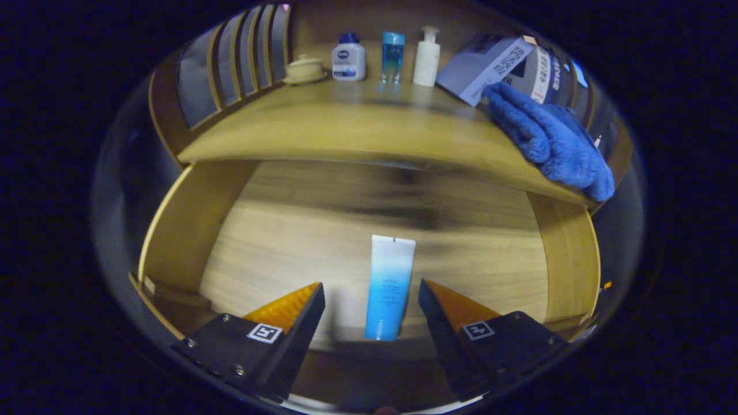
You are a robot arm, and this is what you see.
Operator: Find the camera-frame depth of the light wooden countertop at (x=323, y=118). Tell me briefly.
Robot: 152 mm, roughly.
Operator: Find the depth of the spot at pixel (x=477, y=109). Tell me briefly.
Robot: 210 mm, roughly.
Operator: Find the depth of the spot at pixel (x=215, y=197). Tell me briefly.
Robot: 187 mm, roughly.
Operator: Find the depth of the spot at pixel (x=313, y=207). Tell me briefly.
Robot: 235 mm, roughly.
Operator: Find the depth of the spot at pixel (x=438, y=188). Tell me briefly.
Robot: 262 mm, roughly.
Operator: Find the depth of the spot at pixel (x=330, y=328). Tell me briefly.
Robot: 152 mm, roughly.
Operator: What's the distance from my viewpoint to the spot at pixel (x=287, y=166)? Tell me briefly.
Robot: Somewhere near 278 mm.
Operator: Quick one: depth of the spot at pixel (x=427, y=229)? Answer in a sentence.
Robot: It's about 220 mm away.
